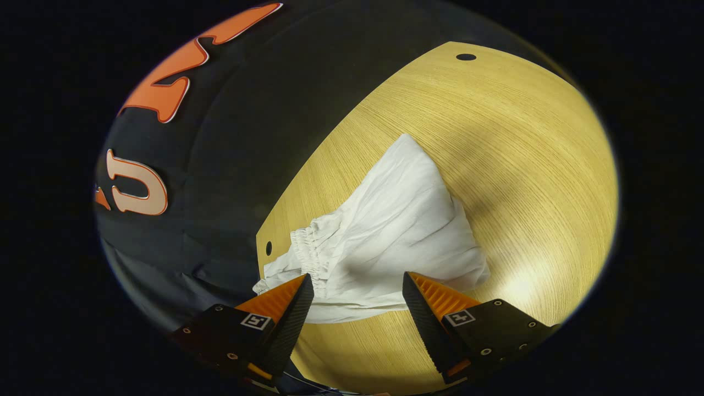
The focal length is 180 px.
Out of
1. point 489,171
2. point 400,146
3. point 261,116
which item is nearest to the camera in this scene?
point 489,171

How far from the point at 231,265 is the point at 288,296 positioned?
2.432 ft

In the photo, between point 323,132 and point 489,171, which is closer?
point 489,171

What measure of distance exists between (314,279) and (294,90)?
410 mm

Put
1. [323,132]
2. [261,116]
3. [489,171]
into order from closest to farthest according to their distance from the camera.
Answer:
[489,171], [261,116], [323,132]

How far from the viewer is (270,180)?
1.519 feet

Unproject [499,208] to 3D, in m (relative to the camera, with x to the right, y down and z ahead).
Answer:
(0.157, 0.008, 0.142)

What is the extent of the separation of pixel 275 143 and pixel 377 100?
26.9cm

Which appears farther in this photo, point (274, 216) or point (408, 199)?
point (274, 216)

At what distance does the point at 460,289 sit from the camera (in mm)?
118

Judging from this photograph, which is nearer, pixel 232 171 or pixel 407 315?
pixel 407 315

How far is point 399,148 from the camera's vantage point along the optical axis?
0.707 ft

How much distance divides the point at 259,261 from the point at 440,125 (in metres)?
0.70

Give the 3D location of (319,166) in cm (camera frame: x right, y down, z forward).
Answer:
(-8.4, -9.9, 42.1)

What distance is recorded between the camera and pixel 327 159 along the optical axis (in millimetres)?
405

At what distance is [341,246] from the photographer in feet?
0.70

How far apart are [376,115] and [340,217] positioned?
0.827 ft

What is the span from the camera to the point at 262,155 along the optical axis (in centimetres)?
38.3

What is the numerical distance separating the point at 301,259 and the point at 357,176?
0.613ft

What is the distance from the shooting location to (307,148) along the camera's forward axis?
447 millimetres

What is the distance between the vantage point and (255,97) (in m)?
0.26

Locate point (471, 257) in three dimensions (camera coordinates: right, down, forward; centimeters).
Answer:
(9.6, 5.1, 11.4)

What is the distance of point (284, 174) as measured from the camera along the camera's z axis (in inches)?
18.70
